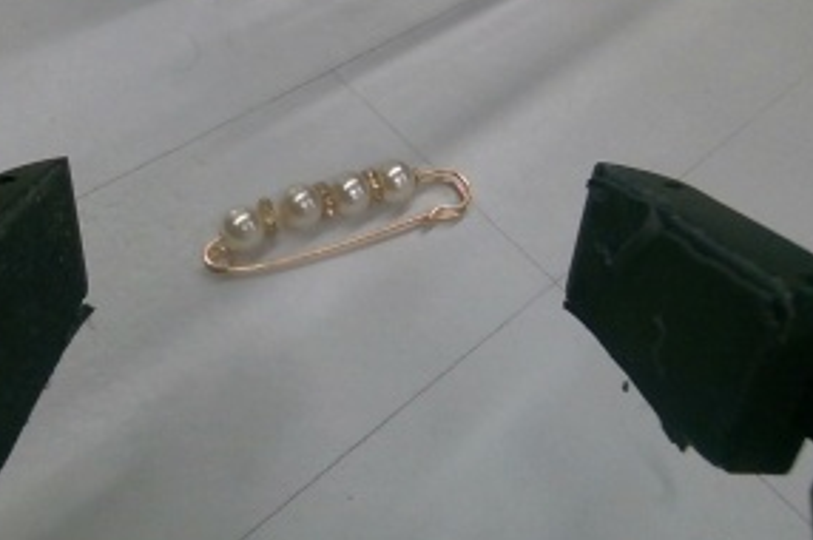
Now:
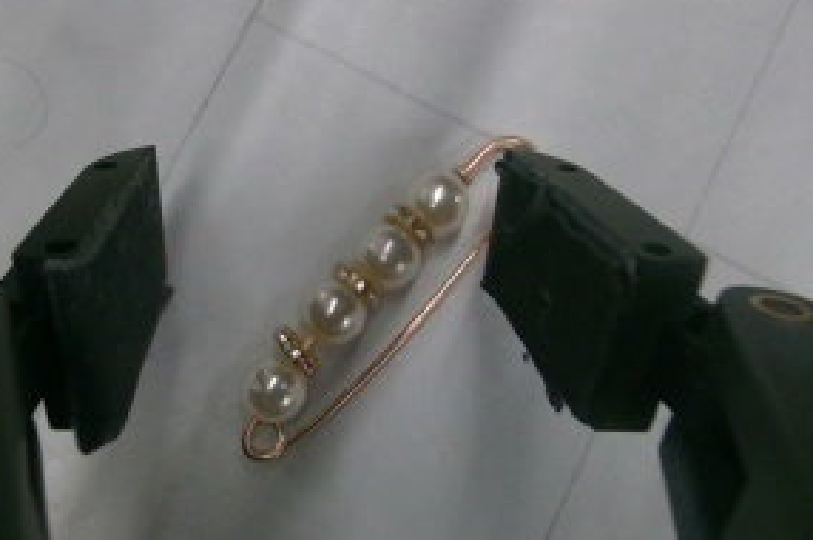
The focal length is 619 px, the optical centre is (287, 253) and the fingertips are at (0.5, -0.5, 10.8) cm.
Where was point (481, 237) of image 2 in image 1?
[422, 215]
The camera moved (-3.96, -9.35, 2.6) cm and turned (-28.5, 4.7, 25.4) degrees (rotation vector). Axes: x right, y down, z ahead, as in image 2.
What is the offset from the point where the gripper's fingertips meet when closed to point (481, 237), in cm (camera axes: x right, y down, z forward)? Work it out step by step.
In image 1: (422, 215)
Lens distortion: small
With the camera's turn undone = (422, 215) rotated by (28.5, -4.7, -25.4) degrees = (280, -178)
Parallax in y = -178 - 237 = -415 px
Pixels from centre = -178 - 253 = -431 px
Depth = (focal length × move down - pixels from centre × move ahead) / parallax = (619 × (-9.35) - (-431) × 2.6) / (-415) = (-5787.65 - (-1120.6)) / (-415) = -4667.05 / (-415) = 11.2 cm
Right of the camera = (x - centre x) × depth / focal length = (481 - 287) × 11.2 / 619 = 3.5 cm
Down from the camera = (y - centre y) × depth / focal length = (237 - 253) × 11.2 / 619 = -0.3 cm
From the fingertips = (right, down, depth) - fingertips = (3.5, -0.3, 11.2) - (0.5, -0.5, 10.8) = (3.0, 0.2, 0.4) cm
If I closed now, would that point be between the fingertips? maybe
